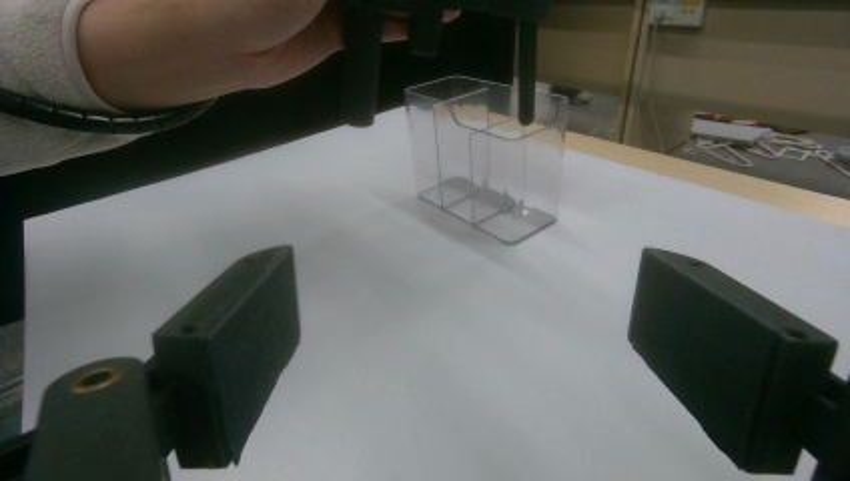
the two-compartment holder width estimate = 12.8 cm
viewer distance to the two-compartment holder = 31.8 cm
